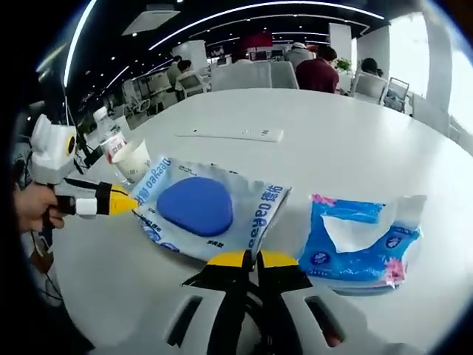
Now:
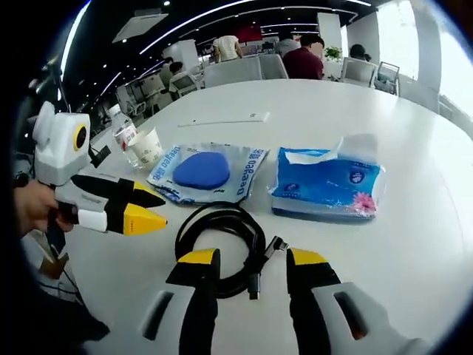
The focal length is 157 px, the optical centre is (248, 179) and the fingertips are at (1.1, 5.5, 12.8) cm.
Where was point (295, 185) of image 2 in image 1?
[324, 255]
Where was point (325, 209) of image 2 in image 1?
[353, 284]
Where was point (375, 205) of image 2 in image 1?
[403, 272]
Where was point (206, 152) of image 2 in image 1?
[204, 178]
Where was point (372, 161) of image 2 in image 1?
[414, 226]
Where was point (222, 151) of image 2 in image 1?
[225, 180]
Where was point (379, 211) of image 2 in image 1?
[407, 278]
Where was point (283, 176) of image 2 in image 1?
[313, 245]
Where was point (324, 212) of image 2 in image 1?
[351, 287]
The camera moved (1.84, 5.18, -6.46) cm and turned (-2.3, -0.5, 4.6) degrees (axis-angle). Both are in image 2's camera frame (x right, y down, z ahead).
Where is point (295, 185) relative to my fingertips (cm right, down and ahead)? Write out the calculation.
Same point in image 1: (324, 255)
Lens distortion: too large to triangulate
Estimated depth ~ 18.3 cm
Right of the camera = (x - centre x) * depth / focal length = (295 - 248) * 18.3 / 157 = 5.5 cm
Down from the camera = (y - centre y) * depth / focal length = (185 - 179) * 18.3 / 157 = 0.7 cm
Offset = (right, down, depth) - fingertips = (5.5, 0.7, 18.3) - (1.1, 5.5, 12.8) = (4.4, -4.8, 5.5) cm
Is that point where the fingertips would close? no
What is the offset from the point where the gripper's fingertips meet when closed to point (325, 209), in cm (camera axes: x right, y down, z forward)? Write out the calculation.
Same point in image 1: (353, 284)
Lens distortion: too large to triangulate
Estimated depth ~ 16.4 cm
Right of the camera ~ 8.9 cm
Down from the camera ~ 3.5 cm
Offset = (right, down, depth) - fingertips = (8.9, 3.5, 16.4) - (1.1, 5.5, 12.8) = (7.8, -2.0, 3.6) cm
Is that point where the fingertips would close? no
